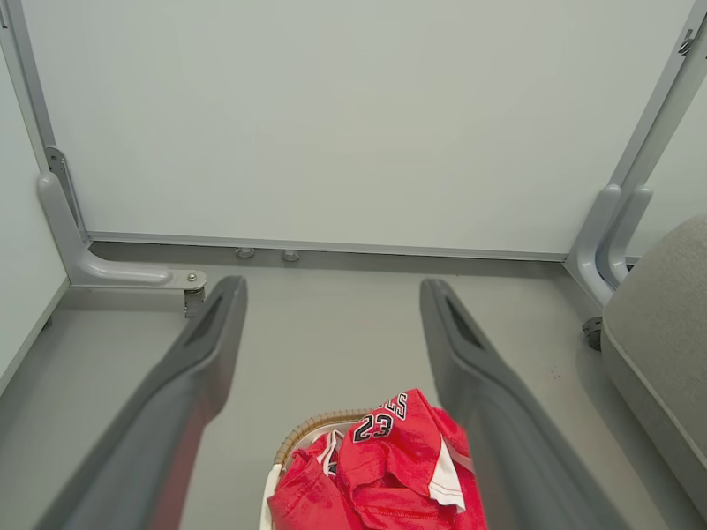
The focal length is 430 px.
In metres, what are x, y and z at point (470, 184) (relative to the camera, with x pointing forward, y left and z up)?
(0.779, -0.206, 0.143)

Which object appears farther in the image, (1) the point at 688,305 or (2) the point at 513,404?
(1) the point at 688,305

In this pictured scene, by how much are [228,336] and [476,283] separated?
86.8cm

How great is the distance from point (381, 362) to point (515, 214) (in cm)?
38.4

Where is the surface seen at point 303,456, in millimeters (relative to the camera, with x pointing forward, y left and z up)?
(358, 42, -162)

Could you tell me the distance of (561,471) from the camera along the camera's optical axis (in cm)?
6.2

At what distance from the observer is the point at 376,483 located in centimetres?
39.8

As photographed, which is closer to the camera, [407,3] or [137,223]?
[407,3]

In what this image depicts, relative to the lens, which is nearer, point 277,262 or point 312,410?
point 312,410

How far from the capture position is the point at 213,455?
0.538 meters

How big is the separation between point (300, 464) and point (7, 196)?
466mm

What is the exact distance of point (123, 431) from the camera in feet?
0.208

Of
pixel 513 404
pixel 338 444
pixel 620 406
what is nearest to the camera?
pixel 513 404

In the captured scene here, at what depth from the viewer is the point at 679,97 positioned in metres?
0.733

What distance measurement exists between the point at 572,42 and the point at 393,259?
1.612 ft

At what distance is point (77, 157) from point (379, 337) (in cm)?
58.4

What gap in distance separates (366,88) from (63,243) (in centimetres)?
51.0

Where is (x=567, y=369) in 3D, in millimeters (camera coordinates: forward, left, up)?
(746, -362, -178)

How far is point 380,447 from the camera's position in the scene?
1.394 ft

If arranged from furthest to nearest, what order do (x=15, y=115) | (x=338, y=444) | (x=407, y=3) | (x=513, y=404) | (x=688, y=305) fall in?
1. (x=407, y=3)
2. (x=688, y=305)
3. (x=15, y=115)
4. (x=338, y=444)
5. (x=513, y=404)

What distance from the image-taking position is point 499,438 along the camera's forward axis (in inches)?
2.73

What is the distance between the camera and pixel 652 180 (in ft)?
2.705

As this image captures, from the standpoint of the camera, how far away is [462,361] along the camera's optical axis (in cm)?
8.2
